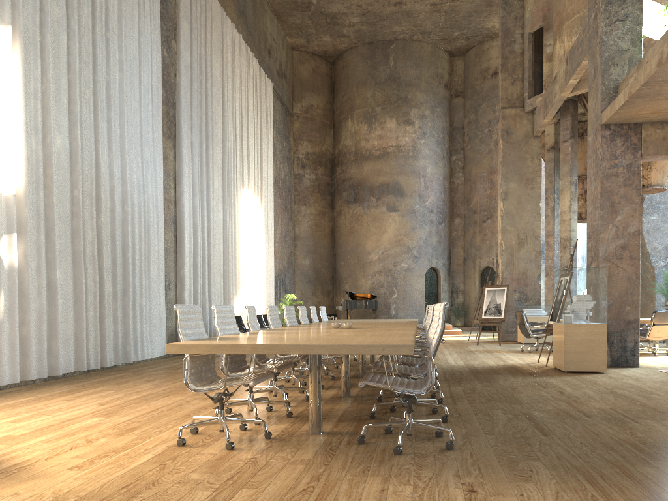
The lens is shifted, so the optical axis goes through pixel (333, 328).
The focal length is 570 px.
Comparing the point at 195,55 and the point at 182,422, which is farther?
the point at 195,55

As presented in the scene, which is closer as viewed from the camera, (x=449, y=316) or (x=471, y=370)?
(x=471, y=370)

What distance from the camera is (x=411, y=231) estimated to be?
22.9 metres

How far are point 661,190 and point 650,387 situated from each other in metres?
8.37

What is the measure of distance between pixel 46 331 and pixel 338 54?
795 inches

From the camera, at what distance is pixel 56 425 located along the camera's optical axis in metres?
4.94

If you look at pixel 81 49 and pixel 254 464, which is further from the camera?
pixel 81 49

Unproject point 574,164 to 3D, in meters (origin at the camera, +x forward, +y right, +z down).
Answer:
(14.94, 6.26, -4.26)

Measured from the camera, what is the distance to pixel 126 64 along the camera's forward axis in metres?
9.88

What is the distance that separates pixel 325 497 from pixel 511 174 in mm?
14829

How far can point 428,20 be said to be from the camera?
69.4 feet

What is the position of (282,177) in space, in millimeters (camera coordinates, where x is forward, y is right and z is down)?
(21646, -1958, -5698)

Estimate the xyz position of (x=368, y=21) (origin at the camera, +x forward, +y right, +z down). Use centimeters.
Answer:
(2121, 127, -1133)

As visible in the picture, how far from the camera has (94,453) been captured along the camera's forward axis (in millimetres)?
3953

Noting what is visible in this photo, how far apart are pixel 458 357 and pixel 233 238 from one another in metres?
7.39

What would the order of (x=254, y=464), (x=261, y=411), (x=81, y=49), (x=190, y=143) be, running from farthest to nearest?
(x=190, y=143)
(x=81, y=49)
(x=261, y=411)
(x=254, y=464)

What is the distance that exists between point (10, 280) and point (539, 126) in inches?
518

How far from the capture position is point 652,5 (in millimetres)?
10085

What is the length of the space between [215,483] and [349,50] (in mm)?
23648

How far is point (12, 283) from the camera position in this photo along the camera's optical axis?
7038 mm

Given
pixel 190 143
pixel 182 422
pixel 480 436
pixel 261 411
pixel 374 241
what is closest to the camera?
pixel 480 436

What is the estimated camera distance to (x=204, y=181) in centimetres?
1327

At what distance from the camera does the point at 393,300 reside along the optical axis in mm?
23005
